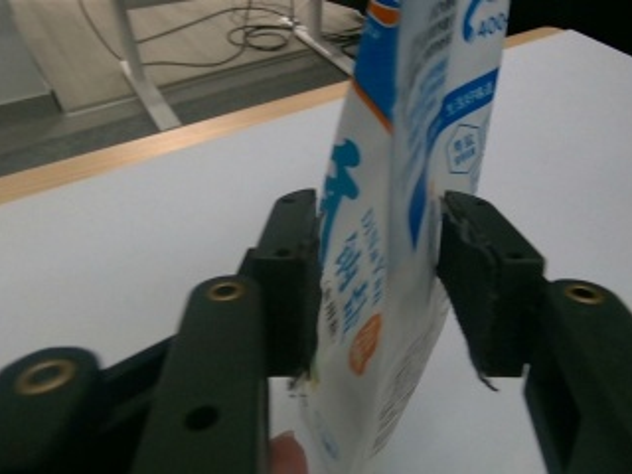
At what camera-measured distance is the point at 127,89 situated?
159.7cm

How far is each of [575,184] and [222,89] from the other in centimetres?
152.0

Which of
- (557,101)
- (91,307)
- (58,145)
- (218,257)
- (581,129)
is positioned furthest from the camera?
(58,145)

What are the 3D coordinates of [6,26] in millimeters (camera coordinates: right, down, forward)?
(-863, -591, 1273)

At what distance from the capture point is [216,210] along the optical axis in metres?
0.279

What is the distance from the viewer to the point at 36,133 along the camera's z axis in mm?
1396

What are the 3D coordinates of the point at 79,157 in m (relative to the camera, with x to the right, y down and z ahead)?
(-0.179, -0.061, 0.341)

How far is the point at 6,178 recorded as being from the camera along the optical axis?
0.322 metres

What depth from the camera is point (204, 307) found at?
72 mm

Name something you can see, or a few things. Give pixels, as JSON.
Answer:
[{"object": "carton", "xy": [407, 226]}]

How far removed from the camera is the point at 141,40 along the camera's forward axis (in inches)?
73.59

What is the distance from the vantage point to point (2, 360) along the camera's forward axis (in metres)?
0.209

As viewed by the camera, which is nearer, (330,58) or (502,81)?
(502,81)

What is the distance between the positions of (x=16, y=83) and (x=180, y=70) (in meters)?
0.548

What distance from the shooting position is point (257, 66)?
5.811ft

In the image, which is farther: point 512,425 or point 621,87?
point 621,87

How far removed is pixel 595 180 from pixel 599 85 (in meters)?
0.167

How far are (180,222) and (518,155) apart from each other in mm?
259
